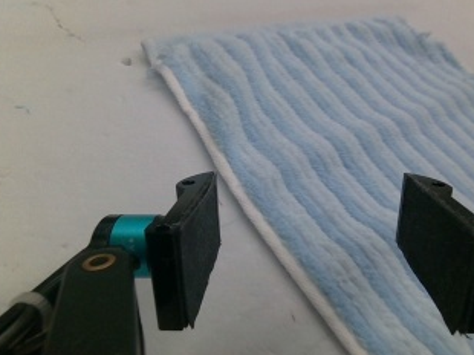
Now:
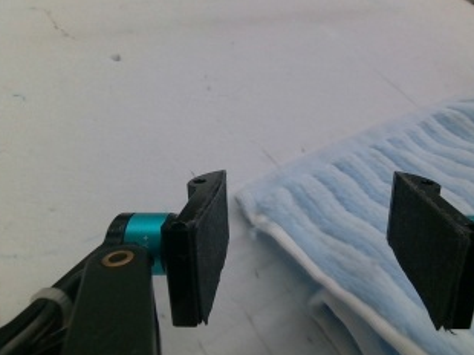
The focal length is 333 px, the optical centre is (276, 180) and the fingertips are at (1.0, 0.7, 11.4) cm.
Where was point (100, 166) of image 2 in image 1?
[113, 190]
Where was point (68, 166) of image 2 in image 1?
[78, 191]
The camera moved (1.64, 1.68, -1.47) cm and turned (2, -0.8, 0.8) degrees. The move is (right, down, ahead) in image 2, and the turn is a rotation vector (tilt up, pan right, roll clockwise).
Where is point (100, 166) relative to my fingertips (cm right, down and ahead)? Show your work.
Same point in image 1: (113, 190)
Lens distortion: small
Without the rotation = (113, 190) rotated by (-2, 0.8, -0.8) degrees = (119, 204)
Shift in y = 204 - 166 = 38 px
Pixels from centre = 204 - 180 = 24 px
Depth = (focal length * move down - pixels from centre * move ahead) / shift = (333 * 1.68 - 24 * (-1.47)) / 38 = (559.44 - (-35.28)) / 38 = 594.72 / 38 = 15.7 cm
Right of the camera = (x - centre x) * depth / focal length = (100 - 276) * 15.7 / 333 = -8.3 cm
Down from the camera = (y - centre y) * depth / focal length = (166 - 180) * 15.7 / 333 = -0.7 cm
From the fingertips = (right, down, depth) - fingertips = (-8.3, -0.7, 15.7) - (1.0, 0.7, 11.4) = (-9.3, -1.4, 4.3) cm
Between the fingers? no
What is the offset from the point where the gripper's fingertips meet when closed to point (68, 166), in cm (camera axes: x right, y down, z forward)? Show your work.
Same point in image 1: (78, 191)
Lens distortion: small
Without the rotation = (78, 191) rotated by (-2, 0.8, -0.8) degrees = (84, 205)
Shift in y = 205 - 166 = 39 px
Pixels from centre = 205 - 180 = 25 px
Depth = (focal length * move down - pixels from centre * move ahead) / shift = (333 * 1.68 - 25 * (-1.47)) / 39 = (559.44 - (-36.75)) / 39 = 596.19 / 39 = 15.3 cm
Right of the camera: about -9.7 cm
Down from the camera: about -0.7 cm
From the fingertips = (right, down, depth) - fingertips = (-9.7, -0.7, 15.3) - (1.0, 0.7, 11.4) = (-10.7, -1.4, 3.9) cm
Between the fingers? no
